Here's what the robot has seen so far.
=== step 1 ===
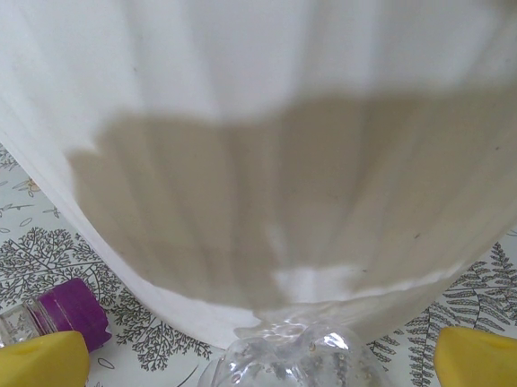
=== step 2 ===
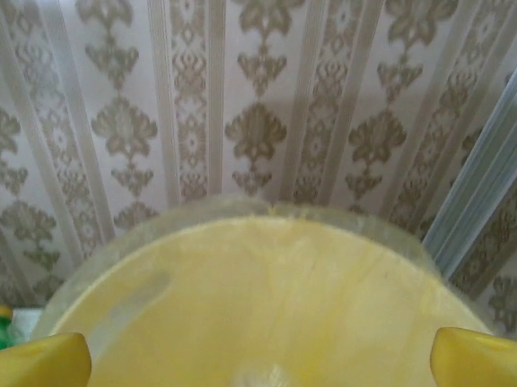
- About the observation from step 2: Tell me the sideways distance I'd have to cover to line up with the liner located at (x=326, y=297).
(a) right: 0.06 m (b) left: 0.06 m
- (a)
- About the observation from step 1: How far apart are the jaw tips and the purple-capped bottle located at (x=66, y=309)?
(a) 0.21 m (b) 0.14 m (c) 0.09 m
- (c)
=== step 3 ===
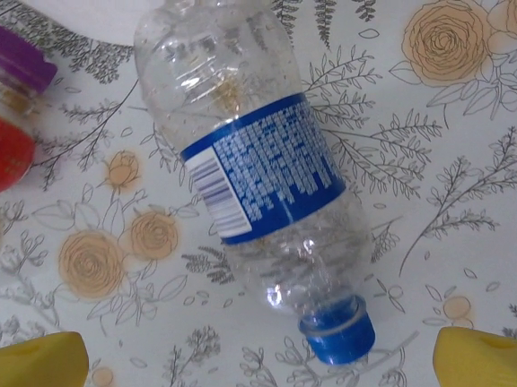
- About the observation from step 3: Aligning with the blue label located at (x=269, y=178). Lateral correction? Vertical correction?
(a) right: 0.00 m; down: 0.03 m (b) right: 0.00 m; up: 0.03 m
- (b)
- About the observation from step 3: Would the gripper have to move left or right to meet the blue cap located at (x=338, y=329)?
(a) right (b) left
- (a)
